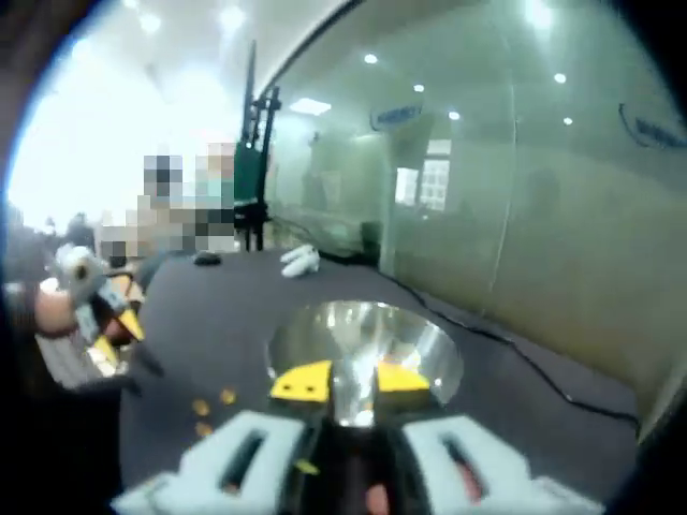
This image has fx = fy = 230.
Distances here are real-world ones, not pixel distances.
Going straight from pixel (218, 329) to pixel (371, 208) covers 64.7 cm.
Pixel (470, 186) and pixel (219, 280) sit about 69.1 cm from each other.
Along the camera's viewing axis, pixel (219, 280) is 52.4 cm out.
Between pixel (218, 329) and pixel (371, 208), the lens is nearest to pixel (218, 329).
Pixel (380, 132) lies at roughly 71.2 cm from the camera.
